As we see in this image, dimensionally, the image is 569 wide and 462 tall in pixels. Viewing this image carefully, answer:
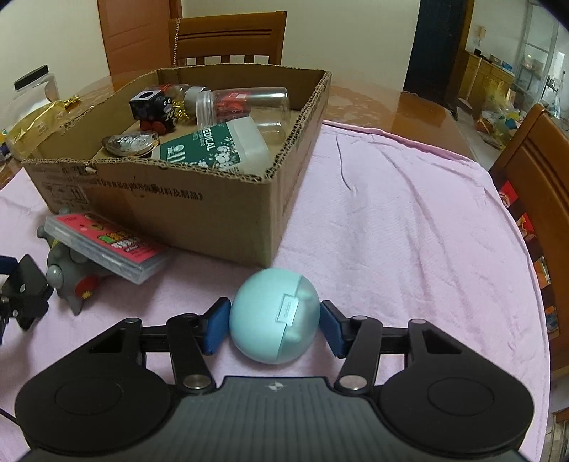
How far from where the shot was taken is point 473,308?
0.512 ft

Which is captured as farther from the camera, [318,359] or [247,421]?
[318,359]

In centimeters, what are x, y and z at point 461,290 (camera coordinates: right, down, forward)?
(14.4, 3.6, 16.6)

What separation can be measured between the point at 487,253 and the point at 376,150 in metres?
0.17

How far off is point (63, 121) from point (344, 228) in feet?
1.76

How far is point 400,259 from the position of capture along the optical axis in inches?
7.30

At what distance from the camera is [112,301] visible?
0.16m

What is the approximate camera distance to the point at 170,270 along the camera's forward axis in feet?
0.58

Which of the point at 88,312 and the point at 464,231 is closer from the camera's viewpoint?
the point at 88,312

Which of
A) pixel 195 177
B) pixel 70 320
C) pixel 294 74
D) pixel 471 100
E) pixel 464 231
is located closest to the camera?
pixel 195 177

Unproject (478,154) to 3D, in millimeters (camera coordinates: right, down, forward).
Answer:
(1919, -845, 1844)

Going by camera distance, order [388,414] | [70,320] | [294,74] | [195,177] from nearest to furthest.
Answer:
[388,414] → [195,177] → [70,320] → [294,74]

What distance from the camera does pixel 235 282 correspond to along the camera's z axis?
175mm

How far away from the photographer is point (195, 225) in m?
0.15

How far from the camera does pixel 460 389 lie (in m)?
0.04

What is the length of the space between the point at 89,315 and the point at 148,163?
12.0cm

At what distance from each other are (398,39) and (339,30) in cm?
42.4

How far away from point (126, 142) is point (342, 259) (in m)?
0.24

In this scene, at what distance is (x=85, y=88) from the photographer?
0.52 meters

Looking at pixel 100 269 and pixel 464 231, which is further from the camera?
pixel 464 231

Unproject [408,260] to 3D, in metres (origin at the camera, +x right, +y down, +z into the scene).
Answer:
(0.102, 0.013, 0.185)

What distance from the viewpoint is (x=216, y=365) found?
141mm

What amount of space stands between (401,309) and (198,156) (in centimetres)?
17.0
